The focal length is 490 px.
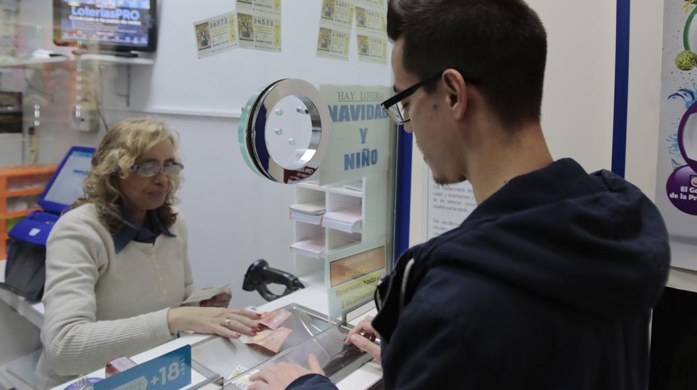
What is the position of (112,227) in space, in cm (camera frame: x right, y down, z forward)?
(-70, 10, 143)

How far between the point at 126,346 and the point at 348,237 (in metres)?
0.73

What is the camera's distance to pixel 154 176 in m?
1.52

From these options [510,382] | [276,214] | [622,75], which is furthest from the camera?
[276,214]

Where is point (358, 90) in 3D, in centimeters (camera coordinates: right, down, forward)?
(3, -31, 145)

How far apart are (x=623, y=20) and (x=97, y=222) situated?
1.58 m

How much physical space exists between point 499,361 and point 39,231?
135cm

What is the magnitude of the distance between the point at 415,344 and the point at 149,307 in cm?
118

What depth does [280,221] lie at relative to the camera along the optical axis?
2068mm

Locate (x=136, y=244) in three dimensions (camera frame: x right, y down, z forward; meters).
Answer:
(-0.66, 0.15, 1.50)

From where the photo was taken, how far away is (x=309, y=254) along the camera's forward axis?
5.39 feet

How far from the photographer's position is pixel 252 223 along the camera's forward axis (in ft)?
6.97

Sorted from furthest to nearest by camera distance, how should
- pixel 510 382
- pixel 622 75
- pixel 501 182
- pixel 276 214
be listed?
pixel 276 214, pixel 622 75, pixel 501 182, pixel 510 382

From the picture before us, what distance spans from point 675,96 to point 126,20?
1.83 metres

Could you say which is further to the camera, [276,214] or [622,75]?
[276,214]

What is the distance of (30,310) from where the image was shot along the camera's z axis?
1.38 metres

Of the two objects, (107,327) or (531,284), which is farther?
(107,327)

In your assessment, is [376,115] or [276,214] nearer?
[376,115]

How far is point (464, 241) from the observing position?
60 cm

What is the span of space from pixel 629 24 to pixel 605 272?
41.6 inches

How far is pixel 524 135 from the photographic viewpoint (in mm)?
755

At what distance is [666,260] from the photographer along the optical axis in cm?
66

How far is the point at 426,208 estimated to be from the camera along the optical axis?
5.66 feet
